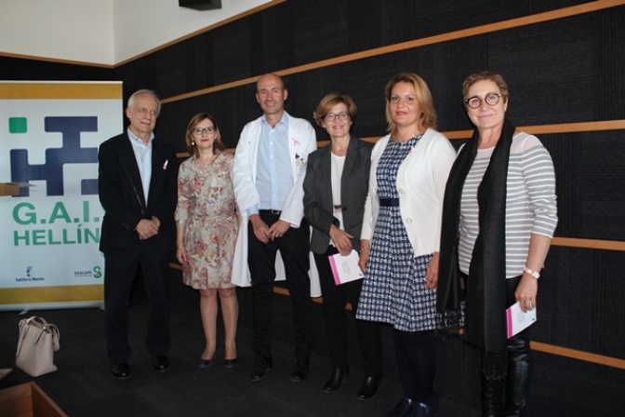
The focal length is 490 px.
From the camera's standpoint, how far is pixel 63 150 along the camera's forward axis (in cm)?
439

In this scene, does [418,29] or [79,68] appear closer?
[418,29]

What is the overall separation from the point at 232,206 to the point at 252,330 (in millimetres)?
1228

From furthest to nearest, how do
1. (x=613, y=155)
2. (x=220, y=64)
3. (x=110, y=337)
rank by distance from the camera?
(x=220, y=64) → (x=110, y=337) → (x=613, y=155)

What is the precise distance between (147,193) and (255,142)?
0.73 meters

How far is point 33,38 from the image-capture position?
4.75 metres

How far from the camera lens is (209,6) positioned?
12.9ft

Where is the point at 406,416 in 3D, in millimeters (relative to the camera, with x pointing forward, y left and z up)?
(2258, -435, -959)

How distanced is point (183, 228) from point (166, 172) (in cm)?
36

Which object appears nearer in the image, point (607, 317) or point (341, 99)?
point (607, 317)

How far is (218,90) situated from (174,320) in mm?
1935

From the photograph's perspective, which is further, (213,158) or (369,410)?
(213,158)

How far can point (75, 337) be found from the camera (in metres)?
3.70

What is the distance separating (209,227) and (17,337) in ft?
6.43

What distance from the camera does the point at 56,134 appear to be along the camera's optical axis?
438 centimetres

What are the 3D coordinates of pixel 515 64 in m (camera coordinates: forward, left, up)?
(2.28, -0.95, 0.67)

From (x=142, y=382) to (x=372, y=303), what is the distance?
60.7 inches

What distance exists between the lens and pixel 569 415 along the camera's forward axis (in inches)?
86.4

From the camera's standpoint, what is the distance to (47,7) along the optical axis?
4.81m

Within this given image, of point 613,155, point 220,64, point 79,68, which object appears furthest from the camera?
point 79,68

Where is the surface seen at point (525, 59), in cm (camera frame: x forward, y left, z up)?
(225, -98, 68)

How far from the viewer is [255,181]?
114 inches

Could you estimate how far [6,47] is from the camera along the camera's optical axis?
462 centimetres
